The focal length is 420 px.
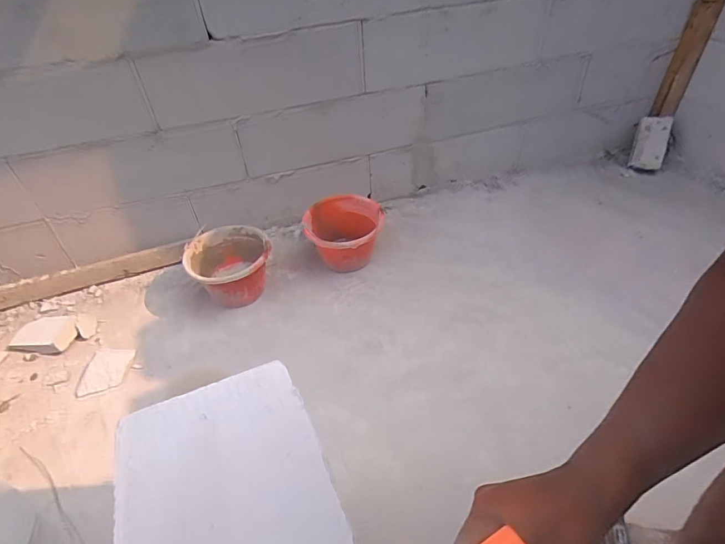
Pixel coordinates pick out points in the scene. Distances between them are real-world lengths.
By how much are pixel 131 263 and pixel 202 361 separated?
1.555ft

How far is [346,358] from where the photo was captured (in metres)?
1.137

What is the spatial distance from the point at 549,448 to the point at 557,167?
1067 millimetres

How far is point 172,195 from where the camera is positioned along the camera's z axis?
4.331 ft

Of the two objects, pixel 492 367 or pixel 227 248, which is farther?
pixel 227 248

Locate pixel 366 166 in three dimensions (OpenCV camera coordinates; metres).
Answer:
(0.014, -0.355, 1.433)

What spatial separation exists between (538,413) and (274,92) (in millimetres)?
1121

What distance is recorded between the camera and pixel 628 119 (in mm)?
1497

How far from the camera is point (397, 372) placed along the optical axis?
1.075 meters

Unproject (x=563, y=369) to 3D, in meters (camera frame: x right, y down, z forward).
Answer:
(0.498, 0.243, 1.053)

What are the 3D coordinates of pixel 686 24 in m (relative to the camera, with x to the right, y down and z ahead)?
(0.972, -0.743, 1.282)

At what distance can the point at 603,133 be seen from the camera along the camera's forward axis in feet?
5.020

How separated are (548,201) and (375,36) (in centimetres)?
85.8

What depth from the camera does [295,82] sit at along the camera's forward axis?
1252 millimetres

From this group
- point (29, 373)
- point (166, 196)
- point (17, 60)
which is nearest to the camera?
point (17, 60)

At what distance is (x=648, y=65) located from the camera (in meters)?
1.367

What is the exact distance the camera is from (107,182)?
4.000 feet

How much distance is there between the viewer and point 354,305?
1.267 m

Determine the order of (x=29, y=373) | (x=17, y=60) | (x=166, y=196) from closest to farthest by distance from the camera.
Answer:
1. (x=17, y=60)
2. (x=29, y=373)
3. (x=166, y=196)

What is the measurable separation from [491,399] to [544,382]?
140 mm

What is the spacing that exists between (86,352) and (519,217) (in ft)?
4.613

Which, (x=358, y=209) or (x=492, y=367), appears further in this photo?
(x=358, y=209)

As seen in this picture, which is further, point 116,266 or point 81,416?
point 116,266
